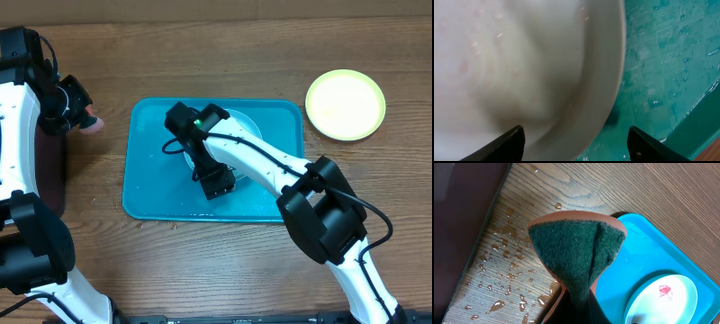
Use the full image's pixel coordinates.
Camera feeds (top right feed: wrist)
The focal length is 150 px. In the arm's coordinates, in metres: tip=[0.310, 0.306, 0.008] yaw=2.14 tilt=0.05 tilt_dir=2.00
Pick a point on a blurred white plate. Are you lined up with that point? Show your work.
Blurred white plate: pixel (523, 57)
Spot straight below the gripper: (575, 124)
Offset right in the picture ≈ -0.030 m
Offset up in the picture ≈ 0.048 m
Picture right, in the arm's axes = (cos(yaw), sin(yaw)) = (cos(2.14), sin(2.14)) = (-0.539, 0.842)
Picture up, in the arm's axes = (-sin(yaw), cos(yaw)) = (-0.842, -0.539)
Move = offset right × picture right + offset up × picture up = -0.030 × (-0.539, 0.842) + 0.048 × (-0.842, -0.539) = (-0.024, -0.051) m
Target = tip + move = (0.310, 0.306) + (-0.024, -0.051) = (0.286, 0.255) m
Length of the move = √((-0.024)² + (-0.051)²) = 0.056 m
Lined up (within 0.02 m)? 0.056 ≥ 0.02, so no
